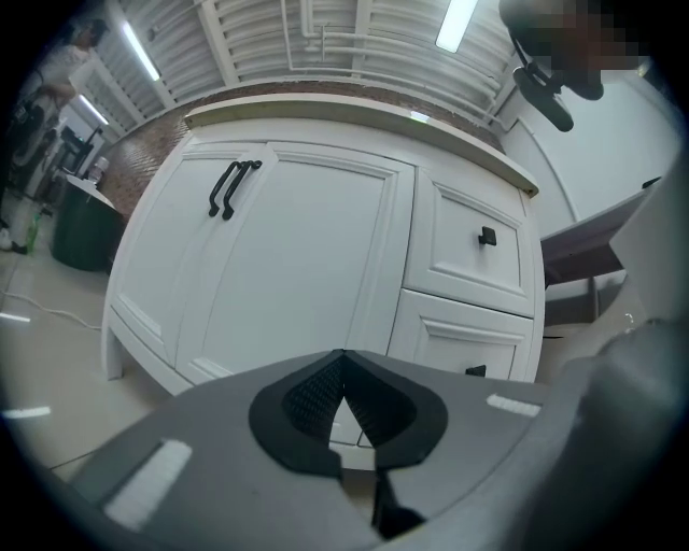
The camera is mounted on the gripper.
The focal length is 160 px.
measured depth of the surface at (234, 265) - 20.3 cm.
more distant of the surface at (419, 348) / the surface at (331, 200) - The surface at (331, 200).
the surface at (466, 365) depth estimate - 18.0 cm.
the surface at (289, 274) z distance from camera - 20.4 cm.
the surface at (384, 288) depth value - 20.1 cm.
